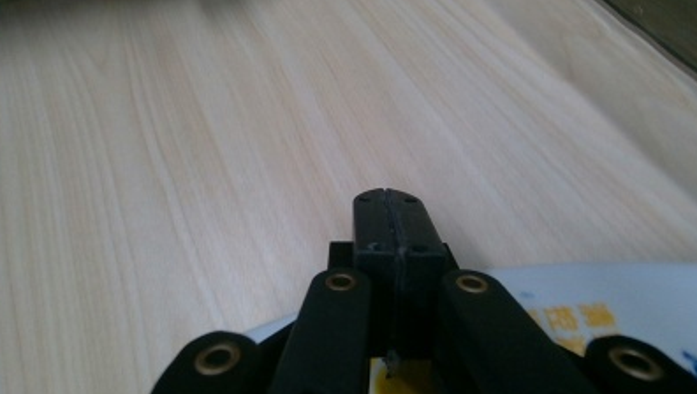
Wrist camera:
what is distance of the spot at column 6, row 116 to the camera
Use millimeters. From the viewpoint of this photo, the spot at column 6, row 116 is 188 millimeters away.
what is distance of the spot at column 418, row 62 to the camera
Use millimeters. From the viewpoint of this photo, the spot at column 418, row 62 is 157 millimeters away.
what is distance of the spot at column 268, row 57 to the camera
Use millimeters. From the viewpoint of this photo, the spot at column 268, row 57 is 173 millimeters away.
what is distance of the spot at column 548, row 36 to the camera
Use millimeters. From the viewpoint of this photo, the spot at column 548, row 36 is 150 millimeters away.
what is distance of the spot at column 521, row 210 to the camera
Use millimeters. From the viewpoint of this photo, the spot at column 521, row 210 is 126 millimeters away.
what is distance of the spot at column 433, row 25 to the camera
Use millimeters. From the viewpoint of this photo, the spot at column 433, row 25 is 163 millimeters away.
